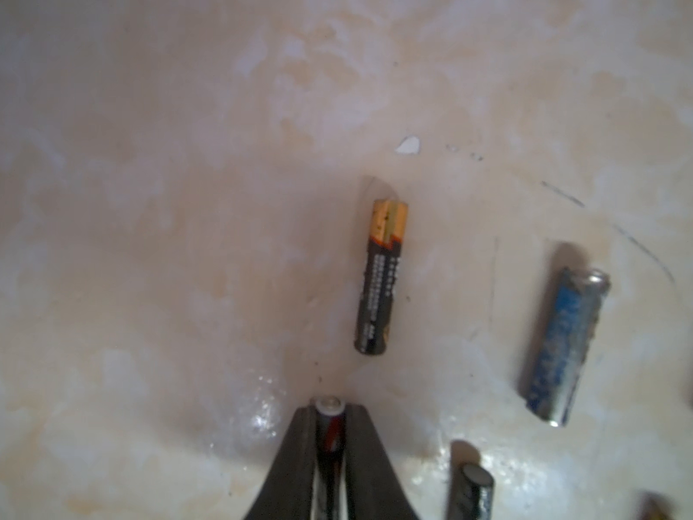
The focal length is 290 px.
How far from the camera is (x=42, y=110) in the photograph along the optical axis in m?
0.090

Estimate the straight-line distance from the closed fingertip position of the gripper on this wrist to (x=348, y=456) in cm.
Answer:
2.2

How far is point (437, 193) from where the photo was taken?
9.2 centimetres

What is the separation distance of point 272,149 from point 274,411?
0.081m

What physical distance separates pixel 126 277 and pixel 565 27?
6.07 inches

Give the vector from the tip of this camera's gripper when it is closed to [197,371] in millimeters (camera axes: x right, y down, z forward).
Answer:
(-45, -14, 1)

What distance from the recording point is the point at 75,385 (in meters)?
0.098

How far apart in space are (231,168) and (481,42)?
84 mm

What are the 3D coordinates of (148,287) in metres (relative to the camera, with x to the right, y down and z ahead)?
(-0.068, 0.009, 0.095)

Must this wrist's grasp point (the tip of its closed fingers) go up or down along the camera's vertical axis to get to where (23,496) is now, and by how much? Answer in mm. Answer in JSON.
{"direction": "down", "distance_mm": 34}

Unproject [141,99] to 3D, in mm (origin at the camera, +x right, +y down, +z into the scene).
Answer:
(-67, -49, 90)

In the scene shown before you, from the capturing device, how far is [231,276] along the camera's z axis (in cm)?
9.4

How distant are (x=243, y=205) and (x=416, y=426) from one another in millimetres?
88

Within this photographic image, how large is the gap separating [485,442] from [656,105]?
0.106m

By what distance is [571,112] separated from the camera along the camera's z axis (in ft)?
0.294

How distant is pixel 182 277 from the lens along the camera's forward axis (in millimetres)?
95

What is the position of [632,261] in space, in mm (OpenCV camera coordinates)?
(85, 0, 93)

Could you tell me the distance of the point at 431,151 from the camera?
0.091 m

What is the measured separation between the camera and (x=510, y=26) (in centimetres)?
8.8

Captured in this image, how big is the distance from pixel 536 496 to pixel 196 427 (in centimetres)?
11.4

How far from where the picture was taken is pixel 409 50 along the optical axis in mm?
88

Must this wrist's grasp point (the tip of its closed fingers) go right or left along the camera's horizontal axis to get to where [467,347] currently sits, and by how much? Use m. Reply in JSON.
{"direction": "right", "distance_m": 0.045}
